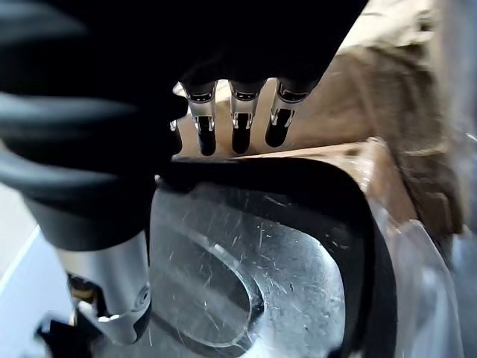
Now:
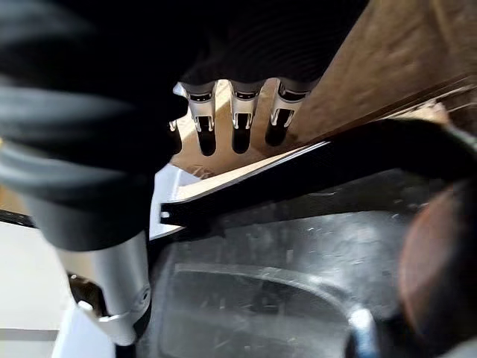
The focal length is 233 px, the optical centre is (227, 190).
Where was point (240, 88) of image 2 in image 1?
on the gripper
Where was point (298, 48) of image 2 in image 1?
on the gripper
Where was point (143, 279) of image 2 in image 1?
on the gripper
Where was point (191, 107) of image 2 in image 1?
on the gripper
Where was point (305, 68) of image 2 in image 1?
on the gripper
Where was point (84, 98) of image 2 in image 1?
on the gripper
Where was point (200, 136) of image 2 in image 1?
on the gripper
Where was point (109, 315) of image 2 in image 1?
on the gripper
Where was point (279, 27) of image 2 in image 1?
on the gripper
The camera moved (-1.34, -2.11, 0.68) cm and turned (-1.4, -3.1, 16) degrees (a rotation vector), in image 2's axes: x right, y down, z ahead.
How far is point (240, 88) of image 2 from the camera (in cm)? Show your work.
Match in image 1: it moves with the camera, so can't triangulate
Depth ≈ 12.0 cm
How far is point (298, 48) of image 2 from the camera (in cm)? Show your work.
Match in image 1: it moves with the camera, so can't triangulate
Depth ≈ 7.1 cm
